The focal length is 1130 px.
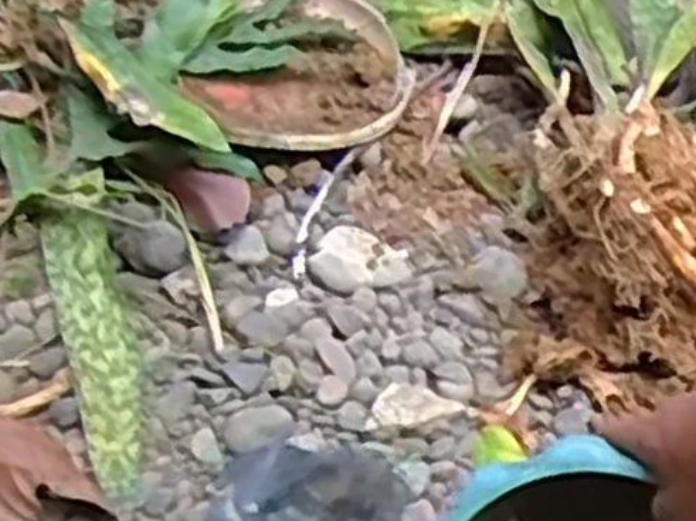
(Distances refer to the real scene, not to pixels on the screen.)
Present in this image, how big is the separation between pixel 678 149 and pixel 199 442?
443 mm

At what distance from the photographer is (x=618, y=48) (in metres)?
1.14

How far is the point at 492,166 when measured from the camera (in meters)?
1.05

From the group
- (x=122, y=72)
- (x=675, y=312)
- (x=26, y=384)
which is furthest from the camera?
(x=122, y=72)

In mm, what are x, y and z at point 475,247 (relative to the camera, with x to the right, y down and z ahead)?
(112, -12, 993)

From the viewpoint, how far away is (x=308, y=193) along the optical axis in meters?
1.02

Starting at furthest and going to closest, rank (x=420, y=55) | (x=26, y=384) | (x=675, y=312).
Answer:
1. (x=420, y=55)
2. (x=26, y=384)
3. (x=675, y=312)

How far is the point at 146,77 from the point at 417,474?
0.45 metres

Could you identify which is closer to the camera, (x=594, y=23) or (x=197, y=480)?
(x=197, y=480)

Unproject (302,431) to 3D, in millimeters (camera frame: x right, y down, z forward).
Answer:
(-33, 127, 867)

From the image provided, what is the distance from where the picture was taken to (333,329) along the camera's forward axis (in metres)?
0.93

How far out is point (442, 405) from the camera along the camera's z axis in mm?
870

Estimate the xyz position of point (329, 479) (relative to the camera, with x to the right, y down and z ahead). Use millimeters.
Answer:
(-10, 132, 699)

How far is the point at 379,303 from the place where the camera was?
3.109ft

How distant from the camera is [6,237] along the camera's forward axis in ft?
3.32

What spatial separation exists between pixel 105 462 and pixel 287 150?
314mm

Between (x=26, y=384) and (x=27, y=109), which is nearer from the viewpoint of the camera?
(x=26, y=384)

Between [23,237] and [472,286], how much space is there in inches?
15.52

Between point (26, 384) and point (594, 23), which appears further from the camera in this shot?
point (594, 23)

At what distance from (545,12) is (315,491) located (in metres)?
0.63

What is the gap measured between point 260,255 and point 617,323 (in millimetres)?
309

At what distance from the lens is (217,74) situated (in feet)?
3.54

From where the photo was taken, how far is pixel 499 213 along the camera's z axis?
3.381 ft
